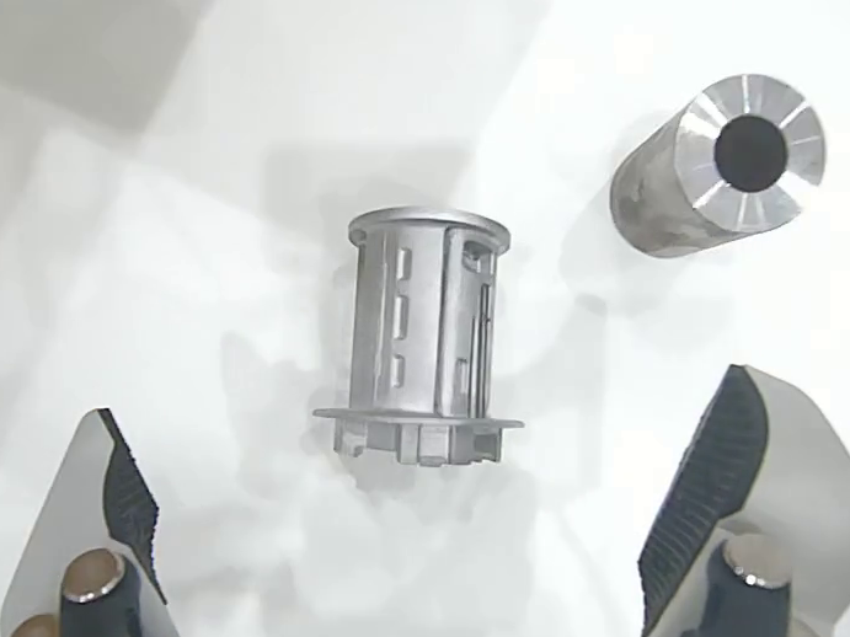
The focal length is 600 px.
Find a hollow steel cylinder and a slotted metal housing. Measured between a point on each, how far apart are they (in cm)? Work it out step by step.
Hollow steel cylinder: pixel (720, 164), depth ≈ 13.9 cm
Slotted metal housing: pixel (420, 332), depth ≈ 15.4 cm
Difference across the image ≈ 8.2 cm
Depth difference = 15.4 - 13.9 = 1.5 cm
Distance = √(difference across the image² + depth difference²) = √(8.2² + 1.5²) = 8.3 cm
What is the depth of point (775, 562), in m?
0.074
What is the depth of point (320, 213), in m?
0.194
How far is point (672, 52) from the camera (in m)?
0.189
